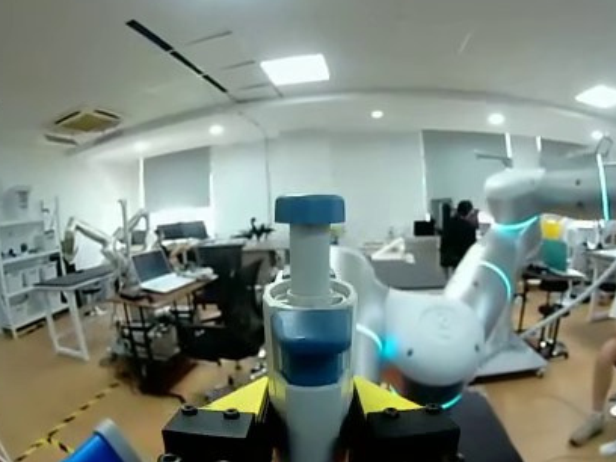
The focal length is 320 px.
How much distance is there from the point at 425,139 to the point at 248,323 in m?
4.50

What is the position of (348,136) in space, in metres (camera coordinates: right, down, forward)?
(0.661, -1.579, 5.167)

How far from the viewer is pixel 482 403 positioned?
59.3 cm

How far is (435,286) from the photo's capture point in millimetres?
1731

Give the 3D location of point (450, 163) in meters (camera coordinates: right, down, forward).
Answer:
(2.408, -1.179, 5.004)

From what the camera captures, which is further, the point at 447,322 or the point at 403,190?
the point at 403,190

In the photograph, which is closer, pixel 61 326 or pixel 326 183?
pixel 61 326

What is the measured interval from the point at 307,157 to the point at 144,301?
399.1 cm

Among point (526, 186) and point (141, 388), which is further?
point (141, 388)

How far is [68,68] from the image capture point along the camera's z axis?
1910 millimetres

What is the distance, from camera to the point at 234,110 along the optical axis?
3.78 metres

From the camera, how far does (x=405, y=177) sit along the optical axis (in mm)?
5102

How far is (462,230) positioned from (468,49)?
273.5 centimetres

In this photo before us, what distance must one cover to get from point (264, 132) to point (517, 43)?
13.084 feet

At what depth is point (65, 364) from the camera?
2162 mm

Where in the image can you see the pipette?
(310, 382)

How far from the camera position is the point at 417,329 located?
11.00 inches

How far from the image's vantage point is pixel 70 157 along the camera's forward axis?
4129 mm
